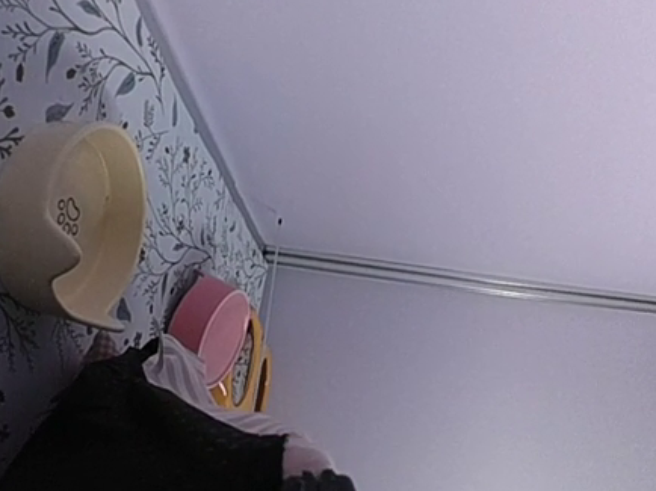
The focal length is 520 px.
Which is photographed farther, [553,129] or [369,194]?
[369,194]

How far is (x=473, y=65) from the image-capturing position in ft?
1.405

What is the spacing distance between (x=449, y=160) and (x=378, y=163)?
9.0cm

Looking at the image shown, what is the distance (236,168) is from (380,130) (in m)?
0.239

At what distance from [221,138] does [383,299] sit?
0.517 m

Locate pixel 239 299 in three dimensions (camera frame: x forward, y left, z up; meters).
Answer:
(0.580, 0.101, -0.062)

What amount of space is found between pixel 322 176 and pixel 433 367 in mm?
478

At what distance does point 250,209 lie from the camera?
0.850m

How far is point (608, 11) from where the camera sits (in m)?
0.330

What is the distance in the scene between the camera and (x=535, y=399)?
93.3 cm

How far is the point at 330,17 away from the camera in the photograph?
1.308 feet

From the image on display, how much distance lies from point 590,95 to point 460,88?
127mm

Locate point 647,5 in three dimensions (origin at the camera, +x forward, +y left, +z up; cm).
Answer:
(31.2, -24.5, 18.1)

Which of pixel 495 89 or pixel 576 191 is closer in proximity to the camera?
pixel 495 89

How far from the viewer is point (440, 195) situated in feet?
2.264

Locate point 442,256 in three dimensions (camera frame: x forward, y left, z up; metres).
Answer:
(0.922, -0.207, -0.019)

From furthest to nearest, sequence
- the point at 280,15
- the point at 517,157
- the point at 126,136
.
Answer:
1. the point at 517,157
2. the point at 280,15
3. the point at 126,136

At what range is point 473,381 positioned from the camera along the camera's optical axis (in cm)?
95.1

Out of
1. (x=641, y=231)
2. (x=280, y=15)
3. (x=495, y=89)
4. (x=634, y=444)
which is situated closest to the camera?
(x=280, y=15)

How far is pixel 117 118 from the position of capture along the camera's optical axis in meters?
0.365

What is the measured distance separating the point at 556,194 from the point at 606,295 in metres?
0.479

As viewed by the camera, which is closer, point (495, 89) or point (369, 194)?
point (495, 89)

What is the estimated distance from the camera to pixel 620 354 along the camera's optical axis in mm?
951
